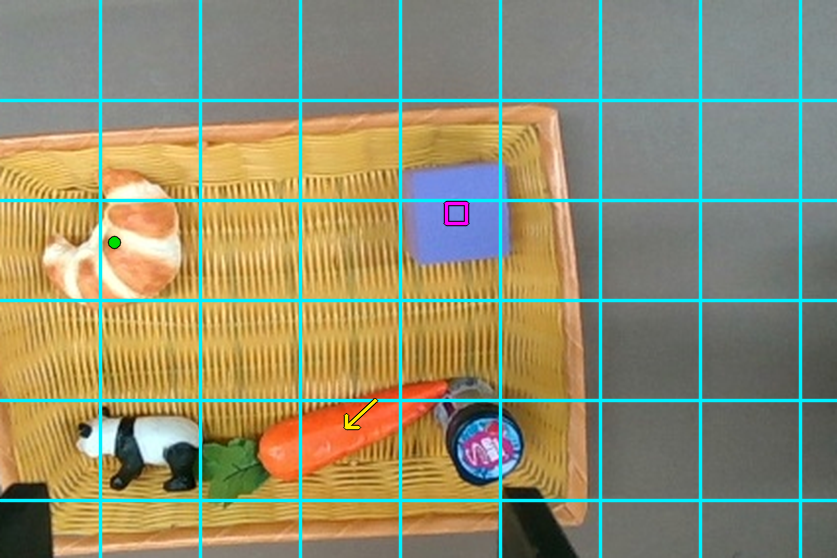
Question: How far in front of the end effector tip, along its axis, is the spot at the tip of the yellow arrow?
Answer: 368 mm.

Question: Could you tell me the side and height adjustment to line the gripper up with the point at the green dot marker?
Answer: Left by 130 mm, up by 33 mm.

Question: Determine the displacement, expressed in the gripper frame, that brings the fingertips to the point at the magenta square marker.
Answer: Right by 96 mm, up by 53 mm, forward by 332 mm.

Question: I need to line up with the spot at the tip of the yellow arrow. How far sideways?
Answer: Right by 27 mm.

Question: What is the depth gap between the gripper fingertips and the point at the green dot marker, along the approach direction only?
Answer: 350 mm.

